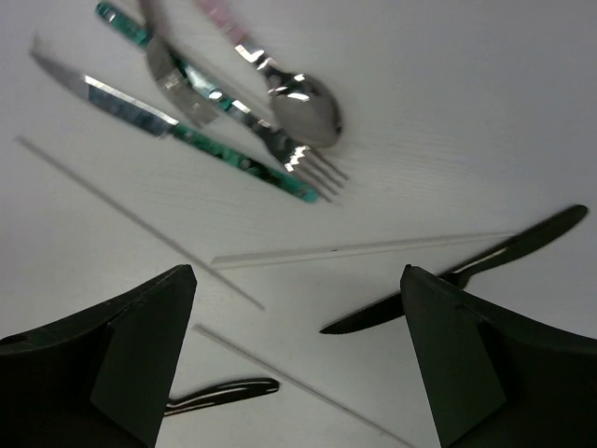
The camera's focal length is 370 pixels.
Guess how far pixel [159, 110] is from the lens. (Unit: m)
0.267

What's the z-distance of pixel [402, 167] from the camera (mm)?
268

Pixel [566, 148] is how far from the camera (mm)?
260

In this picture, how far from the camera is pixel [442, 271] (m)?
0.281

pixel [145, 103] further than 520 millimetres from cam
no

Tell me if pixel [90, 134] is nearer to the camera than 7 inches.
no

